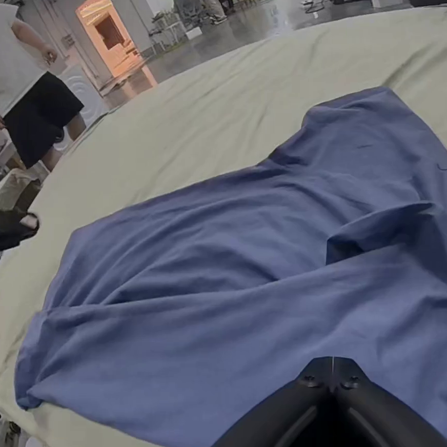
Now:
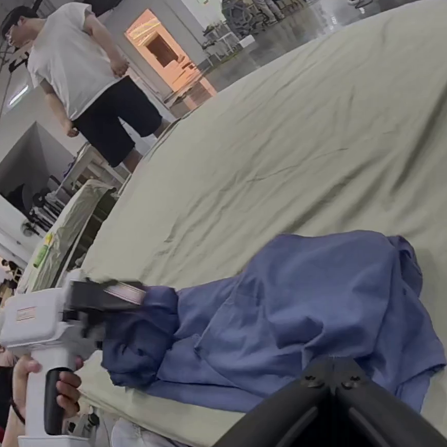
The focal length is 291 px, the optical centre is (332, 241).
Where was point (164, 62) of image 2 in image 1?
[109, 45]
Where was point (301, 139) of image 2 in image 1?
[205, 159]
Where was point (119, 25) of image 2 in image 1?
[71, 2]
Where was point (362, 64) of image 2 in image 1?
[284, 80]
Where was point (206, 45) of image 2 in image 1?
[153, 32]
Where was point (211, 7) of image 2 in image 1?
out of view
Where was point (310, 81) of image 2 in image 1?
[230, 92]
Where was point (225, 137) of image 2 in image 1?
[139, 144]
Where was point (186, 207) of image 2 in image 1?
[92, 220]
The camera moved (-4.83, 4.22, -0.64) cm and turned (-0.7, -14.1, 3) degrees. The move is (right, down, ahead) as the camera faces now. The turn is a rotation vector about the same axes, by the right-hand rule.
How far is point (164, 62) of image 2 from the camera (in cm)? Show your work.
In image 1: (109, 45)
Lens distortion: too large to triangulate
Estimated depth ≈ 594.9 cm
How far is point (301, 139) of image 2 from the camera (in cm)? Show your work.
In image 1: (205, 159)
Lens distortion: too large to triangulate
Estimated depth ≈ 46.7 cm
